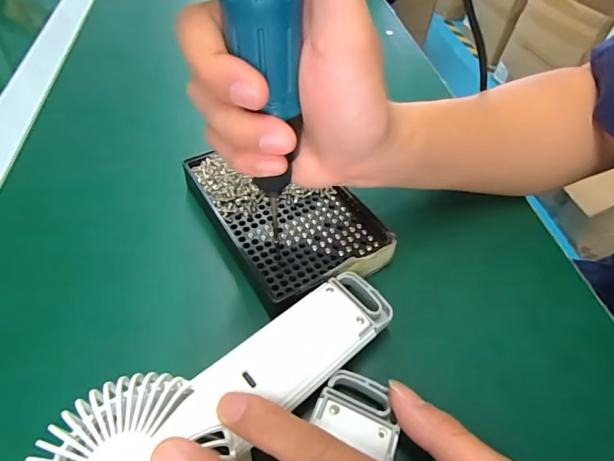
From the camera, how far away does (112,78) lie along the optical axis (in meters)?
0.391

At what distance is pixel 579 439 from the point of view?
0.621 feet

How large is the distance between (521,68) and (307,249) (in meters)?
1.852

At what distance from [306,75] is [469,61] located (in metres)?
2.286

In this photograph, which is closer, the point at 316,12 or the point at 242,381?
the point at 316,12

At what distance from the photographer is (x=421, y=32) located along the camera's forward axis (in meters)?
1.694

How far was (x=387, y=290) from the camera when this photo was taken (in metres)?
0.244

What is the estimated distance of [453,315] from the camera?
0.235 meters

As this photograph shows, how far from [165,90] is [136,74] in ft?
0.135

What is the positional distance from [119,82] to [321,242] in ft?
0.955

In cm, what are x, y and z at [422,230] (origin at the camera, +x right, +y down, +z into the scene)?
(8.3, 0.0, 27.5)

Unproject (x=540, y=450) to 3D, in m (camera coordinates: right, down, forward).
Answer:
(0.113, 0.107, 0.184)

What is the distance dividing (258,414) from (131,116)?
30.9 cm

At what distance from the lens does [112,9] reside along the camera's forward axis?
1.551ft

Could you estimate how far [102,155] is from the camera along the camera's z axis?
320mm

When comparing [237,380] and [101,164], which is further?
[101,164]

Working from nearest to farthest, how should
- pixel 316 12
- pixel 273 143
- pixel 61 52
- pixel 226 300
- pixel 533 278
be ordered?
pixel 316 12, pixel 273 143, pixel 226 300, pixel 533 278, pixel 61 52

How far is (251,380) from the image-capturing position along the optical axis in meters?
0.173

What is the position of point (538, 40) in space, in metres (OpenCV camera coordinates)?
(0.979, -0.804, 1.610)

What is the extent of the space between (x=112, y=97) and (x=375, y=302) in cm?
32.6

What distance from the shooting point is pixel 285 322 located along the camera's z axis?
0.195 m

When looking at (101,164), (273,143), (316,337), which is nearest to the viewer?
(273,143)
